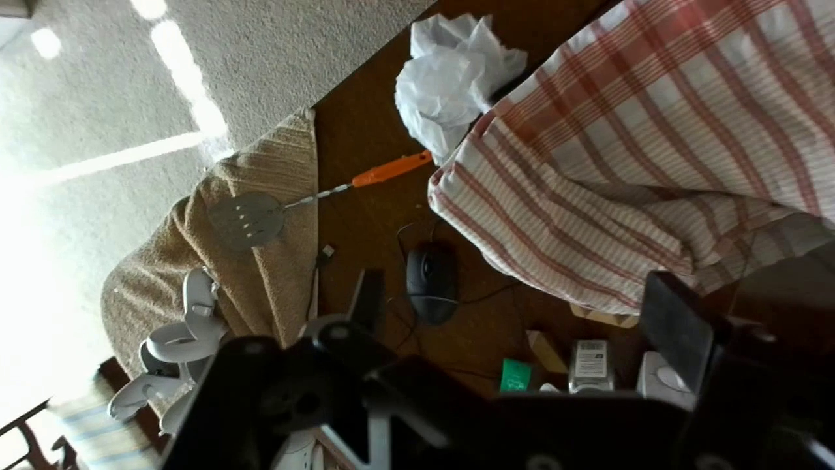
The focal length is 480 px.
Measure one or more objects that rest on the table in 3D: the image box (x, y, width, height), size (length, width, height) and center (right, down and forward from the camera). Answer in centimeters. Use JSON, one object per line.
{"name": "black computer mouse", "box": [406, 242, 52, 83], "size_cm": [9.7, 5.3, 3.9], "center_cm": [2.1, 5.6, 56.9]}

